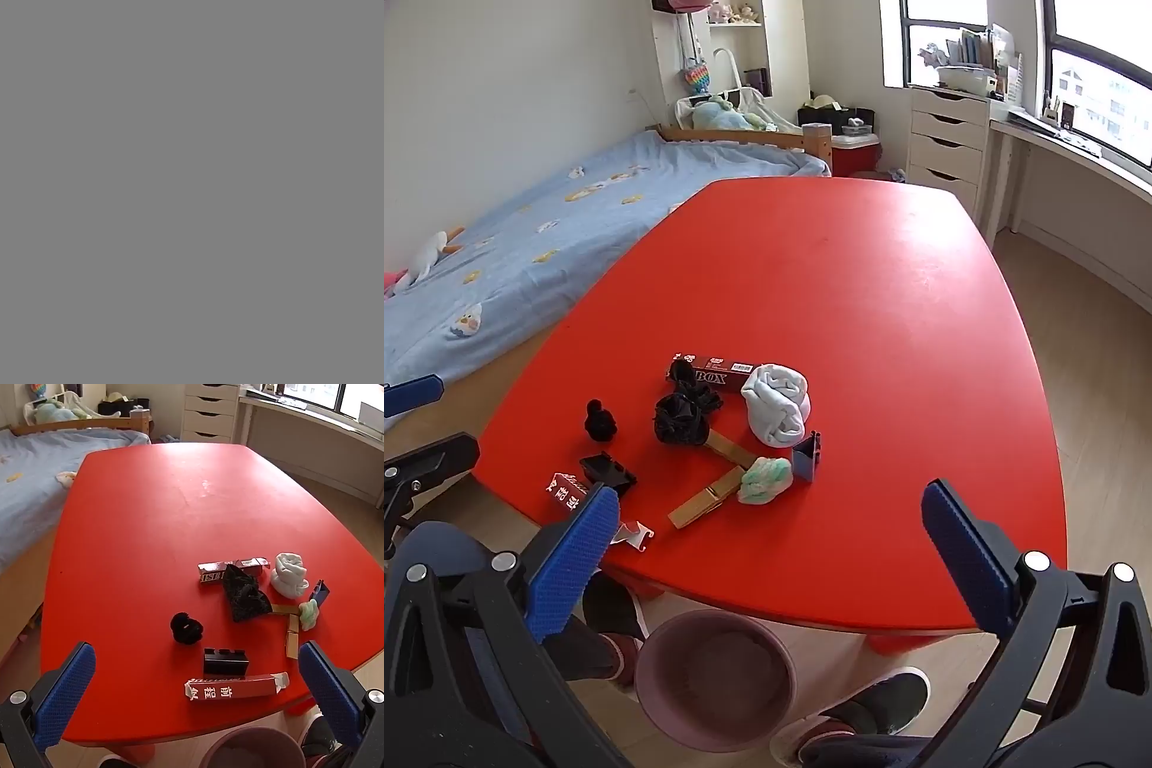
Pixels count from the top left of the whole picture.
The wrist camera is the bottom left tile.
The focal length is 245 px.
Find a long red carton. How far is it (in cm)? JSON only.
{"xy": [236, 687], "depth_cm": 19.4}
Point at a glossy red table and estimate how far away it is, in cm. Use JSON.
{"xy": [155, 530], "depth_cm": 36.0}
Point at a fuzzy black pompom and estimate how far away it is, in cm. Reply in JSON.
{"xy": [187, 628], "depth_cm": 22.7}
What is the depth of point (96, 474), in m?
0.50
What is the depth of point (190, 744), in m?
0.54
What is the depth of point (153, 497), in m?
0.43
